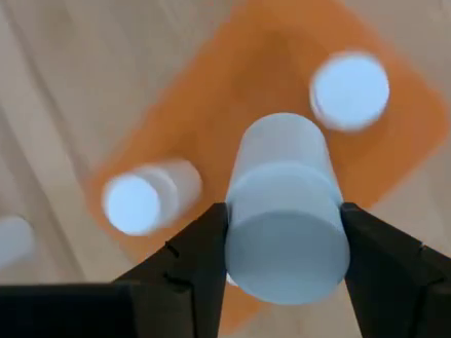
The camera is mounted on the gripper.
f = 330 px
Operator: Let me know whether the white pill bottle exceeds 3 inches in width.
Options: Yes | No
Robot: No
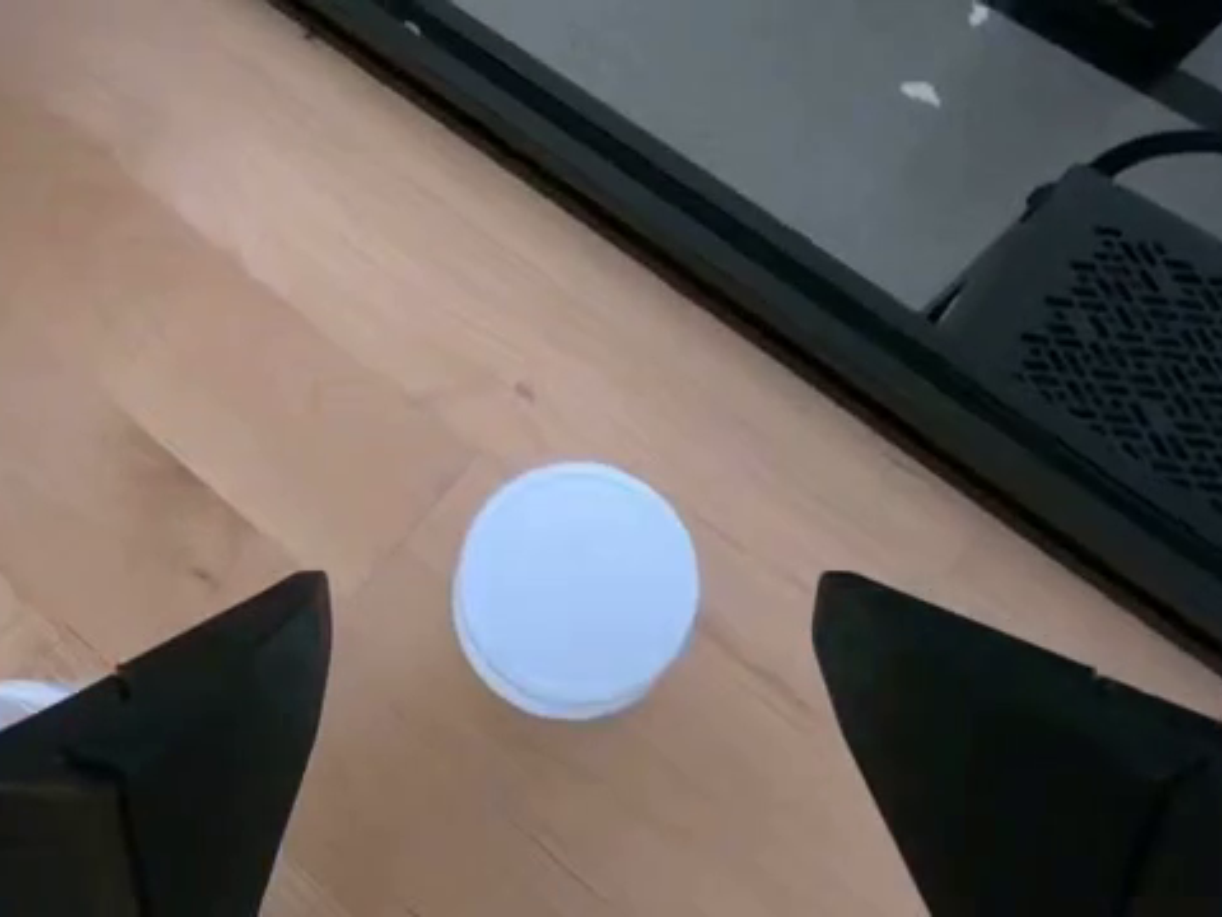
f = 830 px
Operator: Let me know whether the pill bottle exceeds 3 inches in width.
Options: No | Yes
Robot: No
